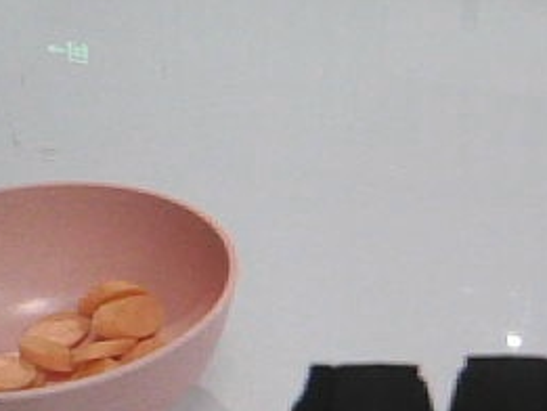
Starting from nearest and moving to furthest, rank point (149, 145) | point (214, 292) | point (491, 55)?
point (214, 292) → point (149, 145) → point (491, 55)

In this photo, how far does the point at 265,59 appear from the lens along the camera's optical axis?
0.725 m

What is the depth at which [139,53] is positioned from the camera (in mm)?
727

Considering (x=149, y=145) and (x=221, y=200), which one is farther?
(x=149, y=145)

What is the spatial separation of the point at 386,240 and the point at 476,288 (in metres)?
0.057

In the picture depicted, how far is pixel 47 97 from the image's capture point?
658 mm

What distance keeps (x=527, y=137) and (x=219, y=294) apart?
0.300 meters

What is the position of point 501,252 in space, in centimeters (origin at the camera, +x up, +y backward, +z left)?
(-2.4, -49.9, -11.2)

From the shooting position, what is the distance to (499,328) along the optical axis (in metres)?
0.445

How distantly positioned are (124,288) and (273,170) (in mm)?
170

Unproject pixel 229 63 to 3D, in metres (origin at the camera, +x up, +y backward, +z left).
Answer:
(0.097, -0.715, 0.030)

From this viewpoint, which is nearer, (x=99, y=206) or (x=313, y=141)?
(x=99, y=206)

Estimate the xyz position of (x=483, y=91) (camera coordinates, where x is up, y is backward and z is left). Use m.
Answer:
(0.077, -0.684, -0.141)

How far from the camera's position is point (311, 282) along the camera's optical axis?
1.562 feet

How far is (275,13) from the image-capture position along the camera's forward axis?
81.3cm

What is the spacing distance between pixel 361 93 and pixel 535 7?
25.8 cm

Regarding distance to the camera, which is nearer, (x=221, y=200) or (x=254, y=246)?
(x=254, y=246)

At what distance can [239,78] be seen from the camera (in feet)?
2.271

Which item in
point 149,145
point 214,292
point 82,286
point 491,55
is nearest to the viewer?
point 214,292

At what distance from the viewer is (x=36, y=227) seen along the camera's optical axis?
0.427 meters

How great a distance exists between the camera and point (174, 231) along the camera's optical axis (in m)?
0.418

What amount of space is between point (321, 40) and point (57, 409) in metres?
0.493

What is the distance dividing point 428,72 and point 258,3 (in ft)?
0.602
